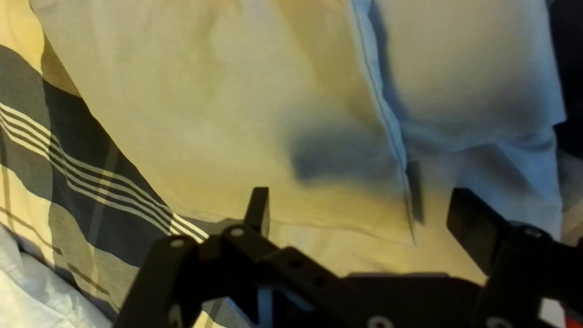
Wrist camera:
- pixel (x=341, y=213) depth value: 206 millimetres
- depth at pixel (x=142, y=247): 344 millimetres
- sensor-to-pixel (x=289, y=256) distance: 95 millimetres
- pixel (x=561, y=98) depth (from camera): 145 millimetres
- camera depth of pixel (x=332, y=48): 159 millimetres
- pixel (x=413, y=25) camera range: 160 millimetres
- pixel (x=333, y=33) depth estimate: 156 millimetres
